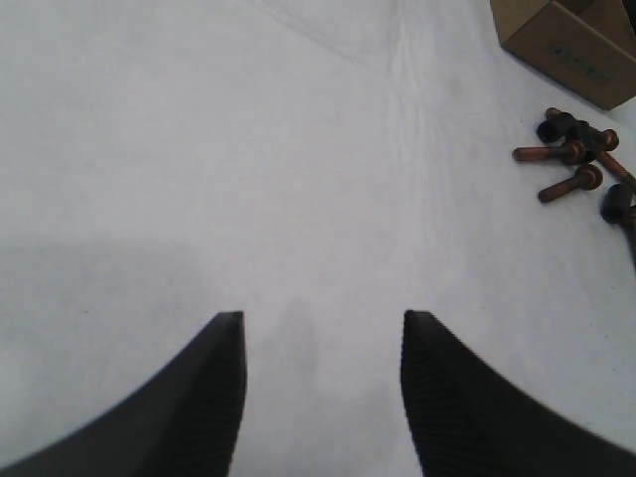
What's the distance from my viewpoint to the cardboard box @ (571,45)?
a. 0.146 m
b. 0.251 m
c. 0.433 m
c. 0.433 m

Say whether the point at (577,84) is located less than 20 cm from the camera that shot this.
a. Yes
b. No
b. No

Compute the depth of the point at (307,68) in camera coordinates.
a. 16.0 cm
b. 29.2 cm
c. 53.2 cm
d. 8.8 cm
b. 29.2 cm

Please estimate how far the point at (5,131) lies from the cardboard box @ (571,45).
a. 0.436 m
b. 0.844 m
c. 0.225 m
a. 0.436 m

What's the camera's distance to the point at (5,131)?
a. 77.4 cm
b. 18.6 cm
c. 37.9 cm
b. 18.6 cm

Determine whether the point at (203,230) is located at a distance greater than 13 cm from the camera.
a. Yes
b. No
a. Yes

